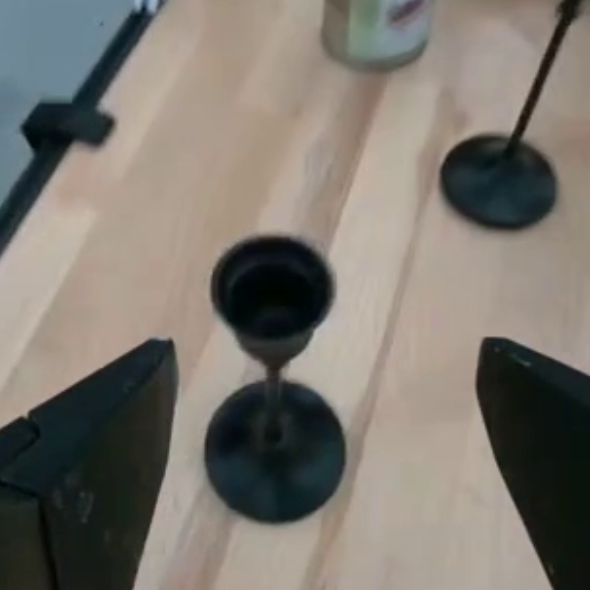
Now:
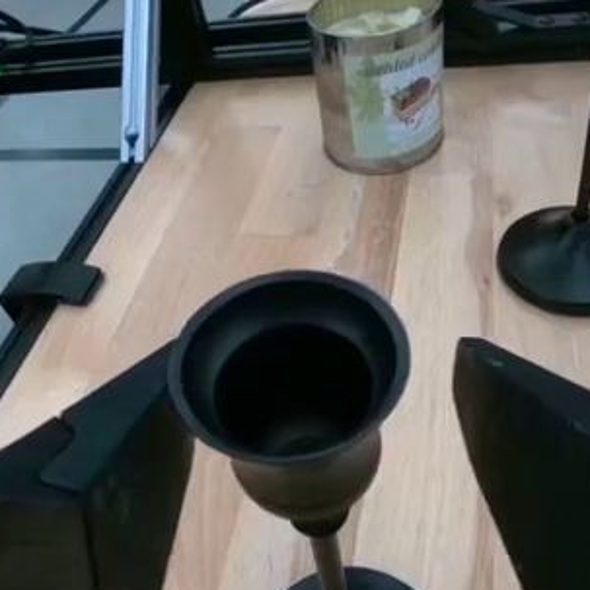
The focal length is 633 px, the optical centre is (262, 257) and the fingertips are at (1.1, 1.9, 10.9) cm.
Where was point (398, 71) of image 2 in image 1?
out of view
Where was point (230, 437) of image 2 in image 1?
[234, 320]
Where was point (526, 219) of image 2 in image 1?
[471, 142]
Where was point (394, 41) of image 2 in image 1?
out of view
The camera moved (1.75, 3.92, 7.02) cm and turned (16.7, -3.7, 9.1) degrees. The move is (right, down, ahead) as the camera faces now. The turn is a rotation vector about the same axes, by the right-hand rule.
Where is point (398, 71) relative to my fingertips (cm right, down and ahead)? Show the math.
Match in image 1: out of view, so can't triangulate
Depth by eye ≈ 34.0 cm
Right of the camera = (x - centre x) · depth / focal length = (398 - 262) · 34.0 / 633 = 7.3 cm
Down from the camera = (y - centre y) · depth / focal length = (71 - 257) · 34.0 / 633 = -10.0 cm
From the fingertips = (right, down, depth) - fingertips = (7.3, -10.0, 34.0) - (1.1, 1.9, 10.9) = (6.2, -11.9, 23.1) cm
If I closed now, would that point be between the fingertips? no
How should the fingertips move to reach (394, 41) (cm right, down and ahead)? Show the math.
Match in image 1: out of view, so can't triangulate
Depth by eye ≈ 33.1 cm
Right of the camera = (x - centre x) · depth / focal length = (394 - 262) · 33.1 / 633 = 6.9 cm
Down from the camera = (y - centre y) · depth / focal length = (41 - 257) · 33.1 / 633 = -11.3 cm
From the fingertips = (right, down, depth) - fingertips = (6.9, -11.3, 33.1) - (1.1, 1.9, 10.9) = (5.8, -13.2, 22.2) cm
If I closed now, would that point be between the fingertips? no
